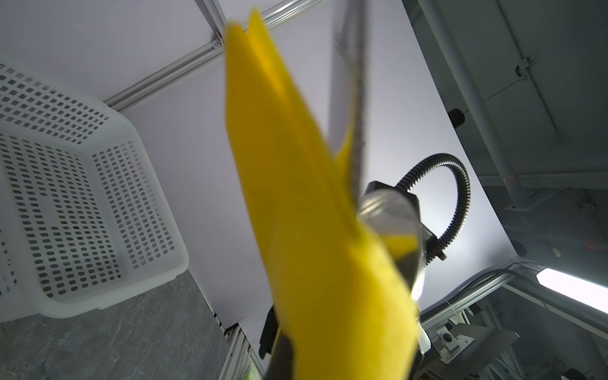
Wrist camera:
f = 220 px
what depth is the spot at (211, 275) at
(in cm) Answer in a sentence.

The photo places the spot at (211, 275) at a depth of 70.6 cm.

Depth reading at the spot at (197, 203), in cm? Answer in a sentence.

The camera sees the spot at (197, 203) at a depth of 69.6 cm.

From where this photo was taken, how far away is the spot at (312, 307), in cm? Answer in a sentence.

The distance from the camera to the spot at (312, 307) comes out to 6.8 cm.

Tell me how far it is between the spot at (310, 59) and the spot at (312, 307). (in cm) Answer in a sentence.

The segment joining the spot at (310, 59) and the spot at (312, 307) has a length of 74.2 cm.

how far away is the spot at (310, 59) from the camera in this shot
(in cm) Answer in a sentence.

The distance from the camera to the spot at (310, 59) comes out to 68.2 cm.

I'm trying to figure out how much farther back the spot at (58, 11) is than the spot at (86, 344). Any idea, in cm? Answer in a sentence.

The spot at (58, 11) is more remote from the camera than the spot at (86, 344) by 6.4 cm.

